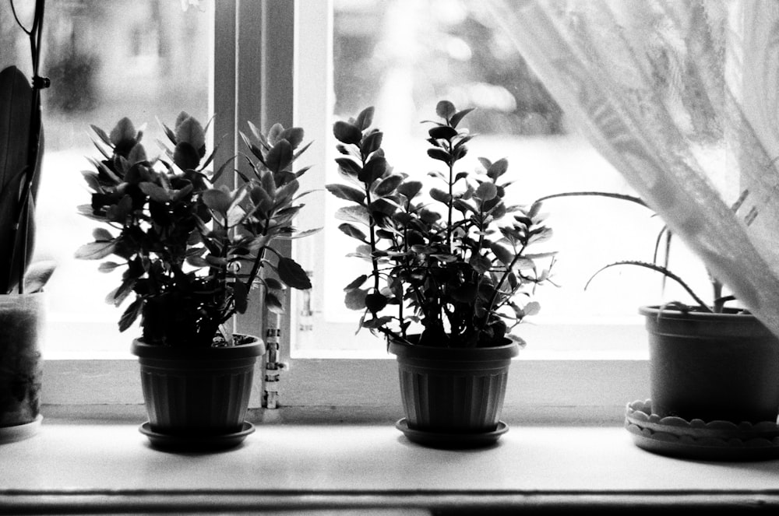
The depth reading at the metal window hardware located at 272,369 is 1.308 meters.
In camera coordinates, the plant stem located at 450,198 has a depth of 1.206 meters.
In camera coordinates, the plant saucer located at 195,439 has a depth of 1.164 meters.
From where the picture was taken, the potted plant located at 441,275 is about 1.186 meters away.
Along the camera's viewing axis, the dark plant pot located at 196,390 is 1.162 meters out.
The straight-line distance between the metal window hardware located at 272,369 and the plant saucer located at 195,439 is 0.167 meters.
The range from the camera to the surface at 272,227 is 1.175 meters.
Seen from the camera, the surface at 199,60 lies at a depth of 1.344 meters.
